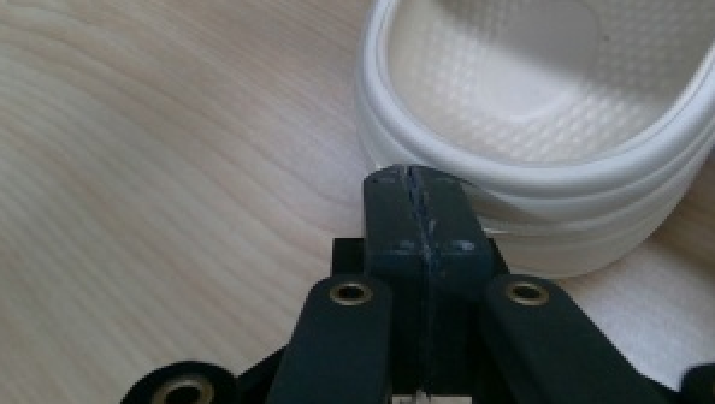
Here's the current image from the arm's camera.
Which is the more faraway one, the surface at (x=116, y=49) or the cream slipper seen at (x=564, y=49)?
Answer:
surface at (x=116, y=49)
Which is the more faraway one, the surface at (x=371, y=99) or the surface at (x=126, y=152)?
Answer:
surface at (x=126, y=152)
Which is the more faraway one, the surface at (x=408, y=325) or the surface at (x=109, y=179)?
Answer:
surface at (x=109, y=179)
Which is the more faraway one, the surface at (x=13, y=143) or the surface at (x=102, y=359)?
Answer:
surface at (x=13, y=143)
